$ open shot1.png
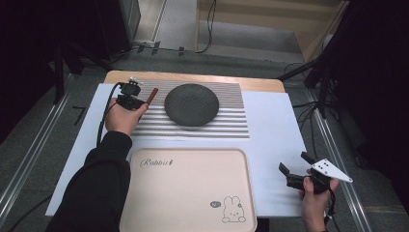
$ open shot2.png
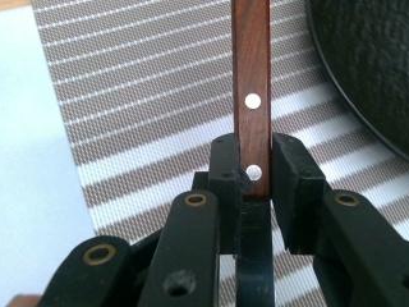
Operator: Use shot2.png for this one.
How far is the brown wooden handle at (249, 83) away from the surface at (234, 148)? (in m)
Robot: 0.024 meters
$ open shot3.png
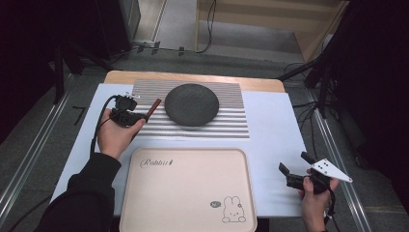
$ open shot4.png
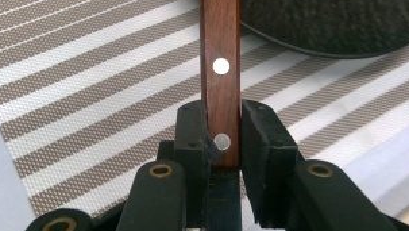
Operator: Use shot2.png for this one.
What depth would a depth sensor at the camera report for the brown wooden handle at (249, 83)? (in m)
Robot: 0.097 meters
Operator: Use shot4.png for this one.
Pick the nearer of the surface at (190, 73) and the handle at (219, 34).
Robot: the handle at (219, 34)
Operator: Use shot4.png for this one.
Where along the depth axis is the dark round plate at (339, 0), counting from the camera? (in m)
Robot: 0.212 meters
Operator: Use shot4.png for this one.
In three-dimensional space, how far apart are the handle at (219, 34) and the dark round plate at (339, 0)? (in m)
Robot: 0.154 meters
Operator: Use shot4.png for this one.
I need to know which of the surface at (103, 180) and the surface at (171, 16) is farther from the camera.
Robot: the surface at (171, 16)
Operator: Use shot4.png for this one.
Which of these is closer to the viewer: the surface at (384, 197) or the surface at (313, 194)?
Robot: the surface at (313, 194)
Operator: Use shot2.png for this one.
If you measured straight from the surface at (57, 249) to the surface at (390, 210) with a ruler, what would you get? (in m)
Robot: 0.174 meters
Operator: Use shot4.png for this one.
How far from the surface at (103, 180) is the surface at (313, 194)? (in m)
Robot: 0.122 meters
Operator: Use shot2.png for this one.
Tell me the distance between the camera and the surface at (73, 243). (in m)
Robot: 0.139 meters
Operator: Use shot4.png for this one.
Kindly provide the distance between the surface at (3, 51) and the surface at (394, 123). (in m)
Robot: 0.252 meters
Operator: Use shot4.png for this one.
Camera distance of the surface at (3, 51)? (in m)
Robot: 0.172 meters
